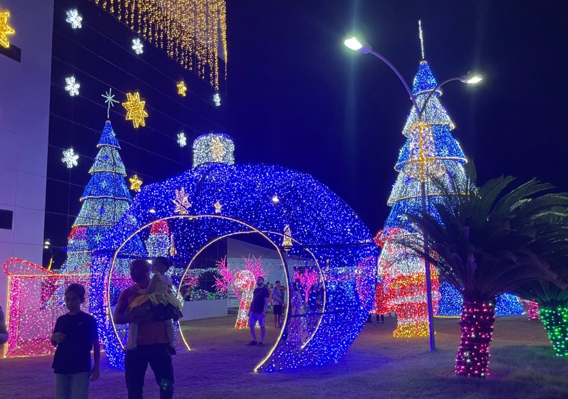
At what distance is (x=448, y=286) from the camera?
2042 centimetres

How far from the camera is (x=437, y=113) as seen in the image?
1977cm

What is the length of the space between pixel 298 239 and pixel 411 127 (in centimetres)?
1001

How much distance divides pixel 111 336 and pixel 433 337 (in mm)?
6658

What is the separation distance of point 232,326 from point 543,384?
13.8m

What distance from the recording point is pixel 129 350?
196 inches

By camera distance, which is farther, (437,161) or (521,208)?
(437,161)

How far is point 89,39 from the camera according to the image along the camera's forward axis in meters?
20.7

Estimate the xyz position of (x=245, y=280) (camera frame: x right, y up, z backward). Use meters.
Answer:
(-1.50, -3.12, -19.67)

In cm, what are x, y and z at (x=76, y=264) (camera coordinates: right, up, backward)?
(-722, -228, -1767)

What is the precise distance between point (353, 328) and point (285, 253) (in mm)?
1930

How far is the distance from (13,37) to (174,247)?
859 cm

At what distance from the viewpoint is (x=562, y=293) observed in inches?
408

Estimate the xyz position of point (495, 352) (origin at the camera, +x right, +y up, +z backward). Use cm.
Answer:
(439, -317, -1075)

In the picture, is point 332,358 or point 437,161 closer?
point 332,358

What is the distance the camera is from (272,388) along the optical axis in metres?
7.39

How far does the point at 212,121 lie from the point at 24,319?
19.5m

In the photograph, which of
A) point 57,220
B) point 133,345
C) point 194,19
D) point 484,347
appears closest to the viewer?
point 133,345

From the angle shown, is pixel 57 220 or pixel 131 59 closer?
pixel 57 220

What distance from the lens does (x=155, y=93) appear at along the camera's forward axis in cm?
2511

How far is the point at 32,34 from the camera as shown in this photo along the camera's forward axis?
17355mm

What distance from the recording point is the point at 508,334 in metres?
14.3

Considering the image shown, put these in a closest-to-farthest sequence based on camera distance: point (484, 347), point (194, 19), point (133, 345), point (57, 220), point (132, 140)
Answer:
point (133, 345)
point (484, 347)
point (57, 220)
point (132, 140)
point (194, 19)
